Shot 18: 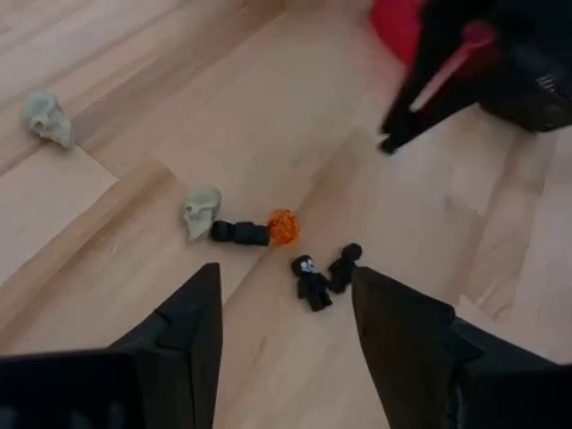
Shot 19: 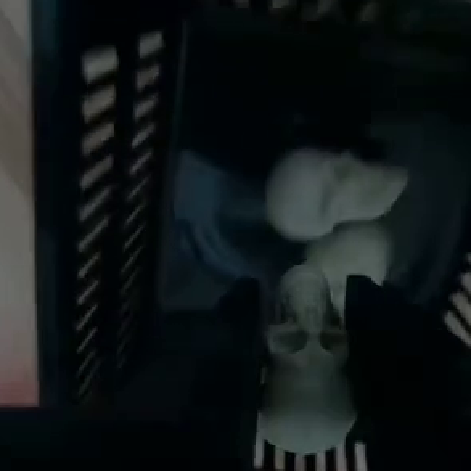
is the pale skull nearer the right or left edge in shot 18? left
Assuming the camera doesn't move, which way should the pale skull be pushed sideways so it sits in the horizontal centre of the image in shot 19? left
